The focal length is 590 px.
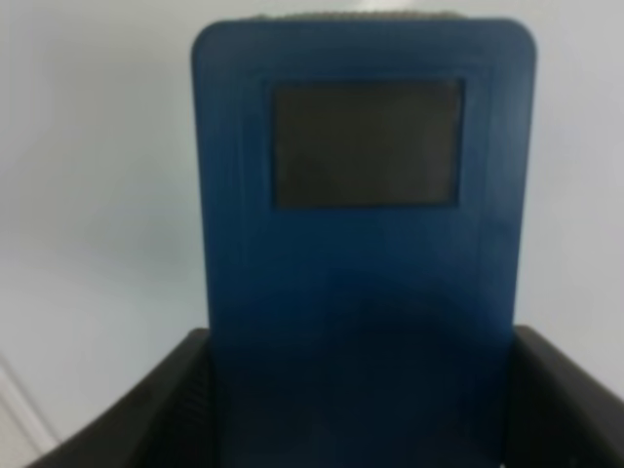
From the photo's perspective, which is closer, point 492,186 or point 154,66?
point 492,186

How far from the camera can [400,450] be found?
10.6cm

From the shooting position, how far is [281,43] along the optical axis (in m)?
0.090

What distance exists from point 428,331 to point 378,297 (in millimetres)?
11

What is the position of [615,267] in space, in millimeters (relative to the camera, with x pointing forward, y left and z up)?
(218, -111, -13)

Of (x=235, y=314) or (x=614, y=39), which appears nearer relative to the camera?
(x=235, y=314)

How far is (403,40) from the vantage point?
0.090m

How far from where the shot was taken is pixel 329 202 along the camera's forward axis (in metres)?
0.096

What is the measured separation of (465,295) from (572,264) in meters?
0.138

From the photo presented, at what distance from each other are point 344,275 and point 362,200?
0.043 ft

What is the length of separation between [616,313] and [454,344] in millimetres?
149

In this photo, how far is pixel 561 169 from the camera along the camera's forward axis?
0.207 m

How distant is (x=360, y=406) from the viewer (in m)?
0.104

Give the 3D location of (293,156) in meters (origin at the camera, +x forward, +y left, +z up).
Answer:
(0.094, 0.003, 0.012)

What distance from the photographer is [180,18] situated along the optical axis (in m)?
0.198

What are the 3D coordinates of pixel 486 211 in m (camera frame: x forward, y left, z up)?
(0.096, -0.028, 0.003)

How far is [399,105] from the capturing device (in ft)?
0.303

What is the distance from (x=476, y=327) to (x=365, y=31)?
0.169ft

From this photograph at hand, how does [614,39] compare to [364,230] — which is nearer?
[364,230]

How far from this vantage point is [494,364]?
4.04 inches

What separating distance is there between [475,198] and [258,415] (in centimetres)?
5.3
